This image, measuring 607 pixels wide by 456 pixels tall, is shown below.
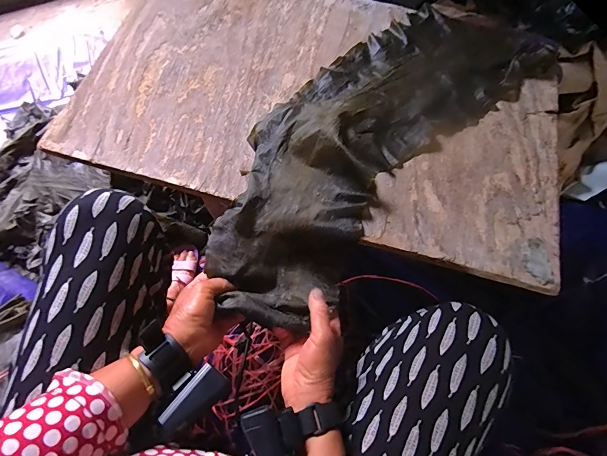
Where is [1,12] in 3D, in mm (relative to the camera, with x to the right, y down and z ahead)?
(-1003, -714, 1158)

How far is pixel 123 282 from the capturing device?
378mm

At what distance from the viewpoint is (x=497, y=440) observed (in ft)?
2.40

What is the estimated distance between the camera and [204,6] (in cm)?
60.0

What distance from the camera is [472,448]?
13.69 inches

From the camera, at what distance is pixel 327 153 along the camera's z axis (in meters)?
0.47

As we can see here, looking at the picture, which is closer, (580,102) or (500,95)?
(500,95)

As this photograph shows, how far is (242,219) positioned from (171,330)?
0.15 metres

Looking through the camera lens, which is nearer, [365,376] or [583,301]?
[365,376]

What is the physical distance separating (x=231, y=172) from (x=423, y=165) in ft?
0.88

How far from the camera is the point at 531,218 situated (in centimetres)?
47.5

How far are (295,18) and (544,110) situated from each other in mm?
426

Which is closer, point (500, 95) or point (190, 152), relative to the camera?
point (190, 152)

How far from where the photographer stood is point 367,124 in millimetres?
496

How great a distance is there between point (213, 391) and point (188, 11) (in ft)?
1.93

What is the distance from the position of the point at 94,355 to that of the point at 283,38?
52.6 cm

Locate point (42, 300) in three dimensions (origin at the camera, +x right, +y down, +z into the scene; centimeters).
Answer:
(-26.1, 7.3, 35.0)

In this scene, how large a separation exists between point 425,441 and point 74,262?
1.274 feet

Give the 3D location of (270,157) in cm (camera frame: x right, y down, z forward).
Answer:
(-4.5, -9.5, 47.9)

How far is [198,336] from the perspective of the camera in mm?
377

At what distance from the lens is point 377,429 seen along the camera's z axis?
1.167ft

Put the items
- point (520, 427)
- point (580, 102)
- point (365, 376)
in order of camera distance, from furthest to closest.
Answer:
point (580, 102) > point (520, 427) > point (365, 376)

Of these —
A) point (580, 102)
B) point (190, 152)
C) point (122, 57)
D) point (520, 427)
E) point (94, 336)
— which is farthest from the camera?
point (580, 102)
